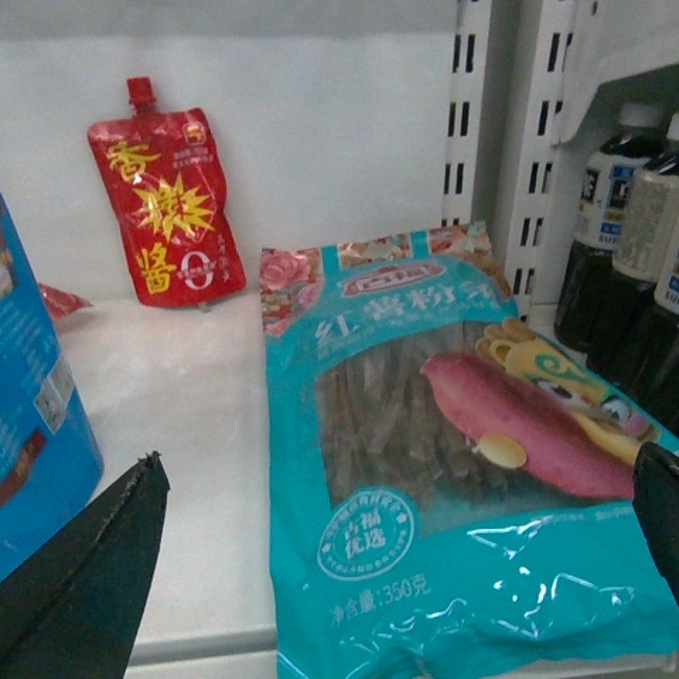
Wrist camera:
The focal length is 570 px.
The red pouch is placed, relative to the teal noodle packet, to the left in this shot.
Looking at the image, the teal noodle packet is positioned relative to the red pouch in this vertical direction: down.
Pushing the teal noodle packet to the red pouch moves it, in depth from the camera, farther
